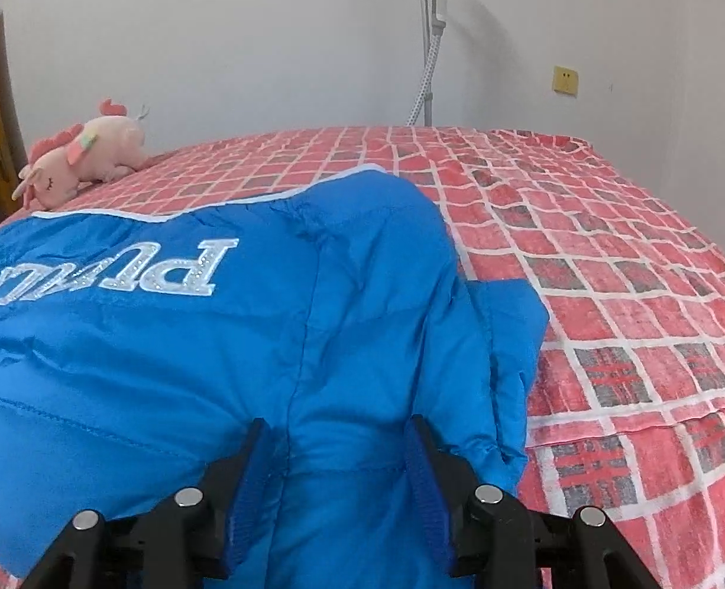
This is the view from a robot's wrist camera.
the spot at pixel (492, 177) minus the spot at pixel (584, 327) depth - 223 mm
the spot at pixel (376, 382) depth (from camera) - 123 mm
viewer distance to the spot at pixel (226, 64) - 970 mm
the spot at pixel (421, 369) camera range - 127 mm
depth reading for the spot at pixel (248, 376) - 123 mm
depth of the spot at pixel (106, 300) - 134 mm
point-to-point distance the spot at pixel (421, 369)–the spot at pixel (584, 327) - 133 mm
